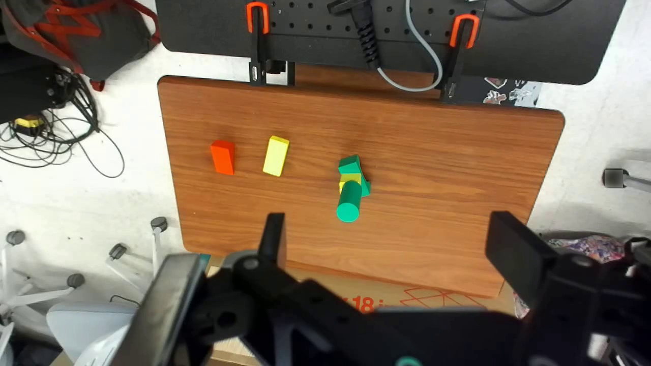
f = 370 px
Prompt: Seen from the camera, which is farther off, point (599, 182) or the green block located at (349, 201)? Return JSON.
Response: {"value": "point (599, 182)"}

Prompt: Point (108, 335) vs point (237, 105): how much deeper into the scene is the first, in m? Roughly is fine. Return JSON.
Response: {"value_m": 0.7}

Prompt: Is point (292, 58) more than 0.3 metres from where the picture was taken? Return JSON.
Response: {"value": true}

Prompt: Kindly provide the distance between the green block located at (349, 201) and point (598, 112). I need it in m. Roughly is fine. Return JSON.
Response: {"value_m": 1.2}

Prompt: If I'm looking through this camera, how far away is point (152, 124), in m? Roughly is fine. Return JSON.
Response: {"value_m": 1.6}

Prompt: depth of point (598, 112)
I need it in m. Roughly is fine. Return JSON.
Response: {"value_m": 1.2}

